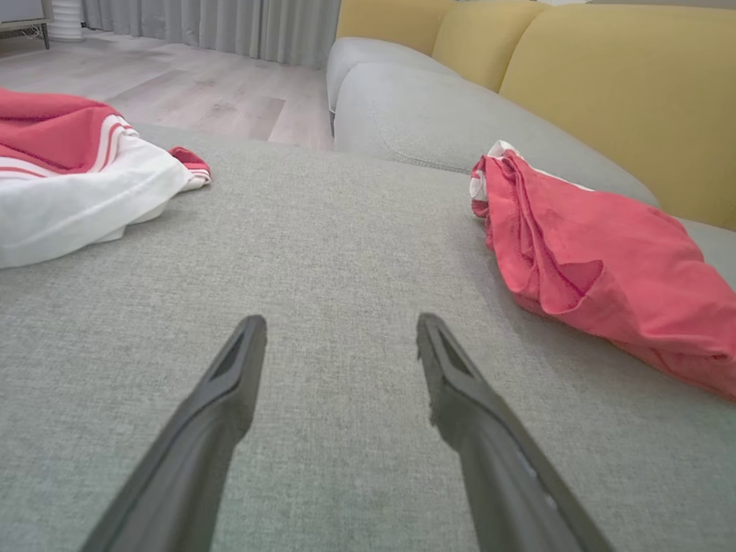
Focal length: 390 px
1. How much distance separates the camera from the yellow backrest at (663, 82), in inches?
It's about 33.1 inches away.
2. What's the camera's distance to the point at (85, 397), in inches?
Depth: 5.4 inches.
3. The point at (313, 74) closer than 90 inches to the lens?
no
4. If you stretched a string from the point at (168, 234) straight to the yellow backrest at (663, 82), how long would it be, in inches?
Best guess: 40.5 inches.
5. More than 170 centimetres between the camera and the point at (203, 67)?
yes
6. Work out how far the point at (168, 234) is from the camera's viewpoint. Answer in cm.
The point at (168, 234) sits about 22.0 centimetres away.
